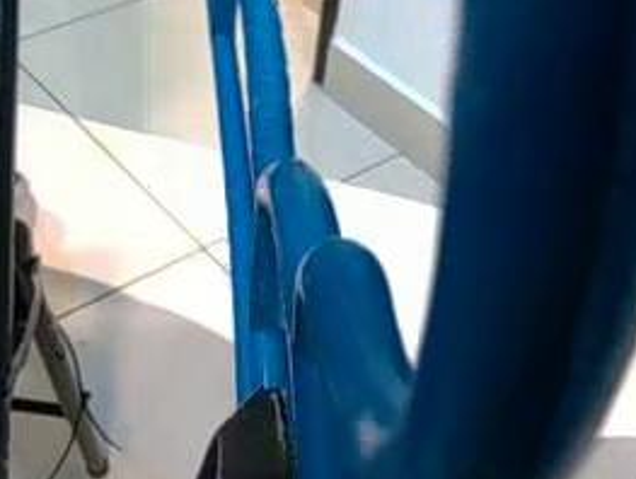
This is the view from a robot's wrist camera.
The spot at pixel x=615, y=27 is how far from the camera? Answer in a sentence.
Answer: The estimated depth of the spot at pixel x=615, y=27 from the camera is 52 millimeters.
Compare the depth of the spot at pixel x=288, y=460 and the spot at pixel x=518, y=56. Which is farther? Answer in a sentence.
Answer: Looking at the spot at pixel x=288, y=460 and the spot at pixel x=518, y=56, the one further back is the spot at pixel x=288, y=460.
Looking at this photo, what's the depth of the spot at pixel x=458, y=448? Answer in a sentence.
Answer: Relative to the camera, the spot at pixel x=458, y=448 sits at a depth of 59 millimeters.
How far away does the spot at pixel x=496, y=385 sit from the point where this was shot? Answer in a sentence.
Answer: The camera is separated from the spot at pixel x=496, y=385 by 56 millimeters.
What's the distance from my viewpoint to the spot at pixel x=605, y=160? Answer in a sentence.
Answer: Relative to the camera, the spot at pixel x=605, y=160 sits at a depth of 50 millimeters.
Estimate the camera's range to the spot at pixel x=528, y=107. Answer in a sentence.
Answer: The camera is separated from the spot at pixel x=528, y=107 by 52 millimeters.
